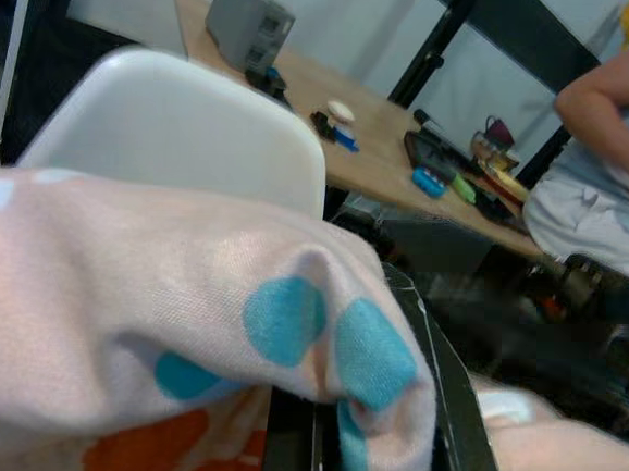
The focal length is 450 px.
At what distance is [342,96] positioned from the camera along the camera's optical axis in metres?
0.979

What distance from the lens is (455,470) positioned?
60 millimetres

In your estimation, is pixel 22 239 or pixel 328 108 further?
pixel 328 108

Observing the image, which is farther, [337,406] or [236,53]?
[236,53]

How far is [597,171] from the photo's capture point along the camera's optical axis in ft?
3.149

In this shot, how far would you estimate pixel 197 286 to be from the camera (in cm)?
6.1

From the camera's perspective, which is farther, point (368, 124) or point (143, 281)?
point (368, 124)

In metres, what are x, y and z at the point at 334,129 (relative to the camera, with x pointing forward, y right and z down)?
(0.772, 0.035, -0.183)

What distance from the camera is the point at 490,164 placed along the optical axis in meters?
1.413

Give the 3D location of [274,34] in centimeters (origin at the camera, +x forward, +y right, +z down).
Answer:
(71.5, -6.4, -32.3)

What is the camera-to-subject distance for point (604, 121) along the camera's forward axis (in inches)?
35.87

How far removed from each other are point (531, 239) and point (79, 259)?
1.125 metres

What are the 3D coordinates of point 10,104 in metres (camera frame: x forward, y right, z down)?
(0.957, -0.640, -0.275)

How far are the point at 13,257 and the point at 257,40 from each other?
716mm

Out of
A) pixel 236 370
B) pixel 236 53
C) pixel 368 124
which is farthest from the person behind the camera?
pixel 368 124

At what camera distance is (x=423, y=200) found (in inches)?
32.51

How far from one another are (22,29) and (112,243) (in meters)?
1.125

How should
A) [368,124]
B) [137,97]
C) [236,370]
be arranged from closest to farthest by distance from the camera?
1. [236,370]
2. [137,97]
3. [368,124]

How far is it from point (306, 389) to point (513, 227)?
1073 millimetres

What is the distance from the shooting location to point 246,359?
61 mm

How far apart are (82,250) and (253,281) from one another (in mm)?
27

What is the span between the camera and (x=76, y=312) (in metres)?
0.065
